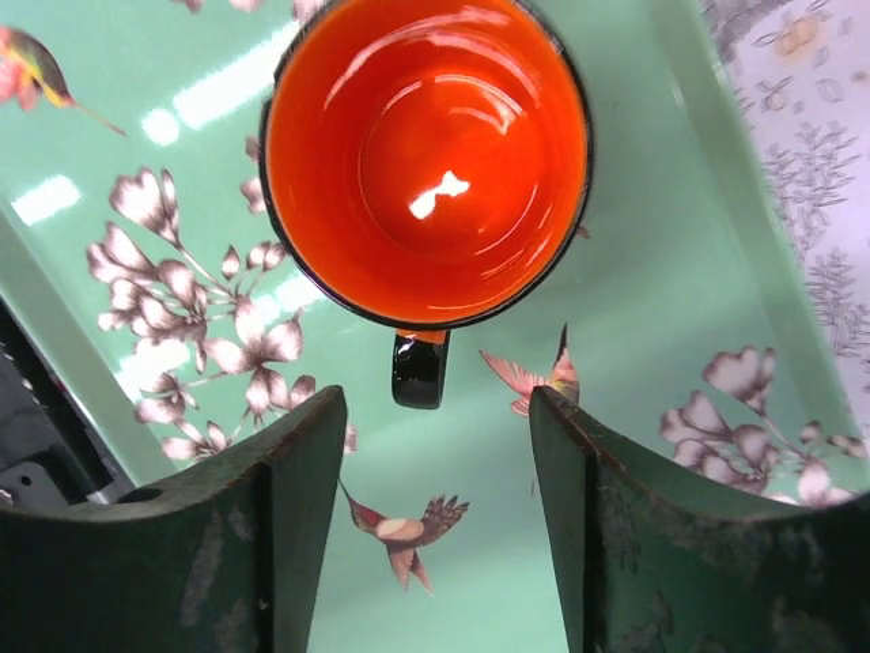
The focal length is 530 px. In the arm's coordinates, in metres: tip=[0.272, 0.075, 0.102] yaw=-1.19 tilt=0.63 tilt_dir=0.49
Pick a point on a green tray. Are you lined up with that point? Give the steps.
Green tray: at (204, 109)
Spot straight below the gripper: (438, 383)
Gap right in the picture ≈ -0.105 m
Gap up in the picture ≈ 0.094 m
Picture right, in the arm's axes = (cos(yaw), sin(yaw)) = (cos(-1.19), sin(-1.19)) = (0.372, -0.928)
Picture up, in the arm's axes = (-sin(yaw), cos(yaw)) = (0.928, 0.372)
Move = gap right × picture right + gap up × picture up = -0.105 × (0.372, -0.928) + 0.094 × (0.928, 0.372) = (0.048, 0.132) m
Target = tip + move = (0.272, 0.075) + (0.048, 0.132) = (0.320, 0.207) m
Distance to move = √(0.048² + 0.132²) = 0.140 m
Lined up (within 0.02 m)? 0.140 ≥ 0.02, so no
